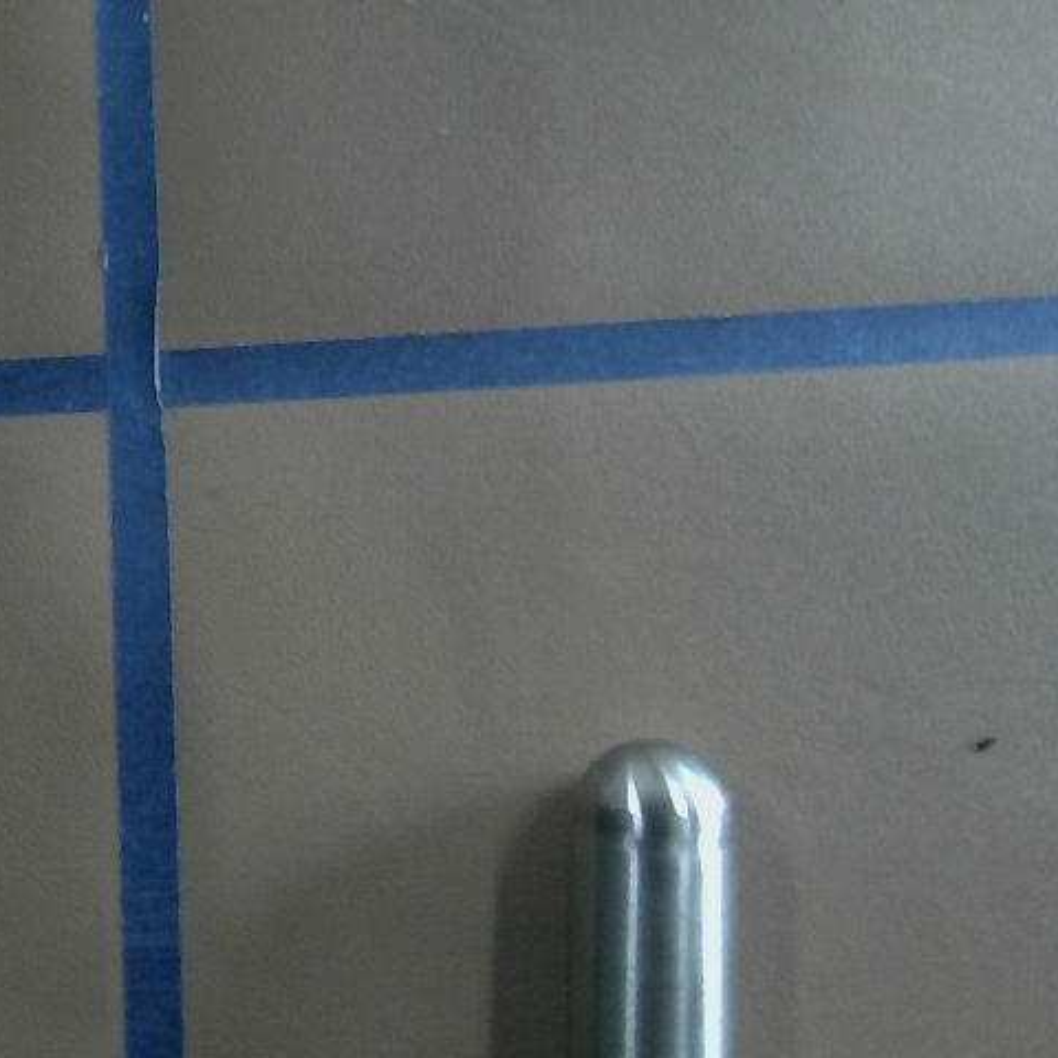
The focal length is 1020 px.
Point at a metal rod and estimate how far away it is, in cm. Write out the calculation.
Pixel: (653, 909)
Endpoints: (574, 900), (730, 900)
Apparent size = 730 − 574 = 156 px
Physical size ≈ 2.3 cm
Distance = focal length × physical size / apparent size = 1020 × 2.3 / 156 = 15.0 cm
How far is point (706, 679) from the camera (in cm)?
16.7
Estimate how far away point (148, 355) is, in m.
0.17
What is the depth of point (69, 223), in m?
0.18
